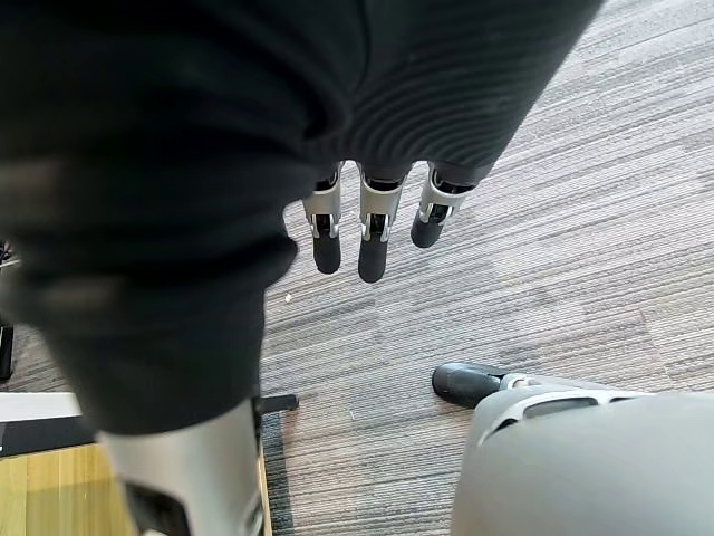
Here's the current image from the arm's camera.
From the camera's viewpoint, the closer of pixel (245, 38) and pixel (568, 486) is pixel (245, 38).
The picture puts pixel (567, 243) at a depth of 52.2 cm.
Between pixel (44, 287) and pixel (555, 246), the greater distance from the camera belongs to pixel (555, 246).
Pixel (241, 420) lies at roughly 6.4 cm from the camera.
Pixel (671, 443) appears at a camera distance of 9.6 cm.
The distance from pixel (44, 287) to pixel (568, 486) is 13.1 cm.
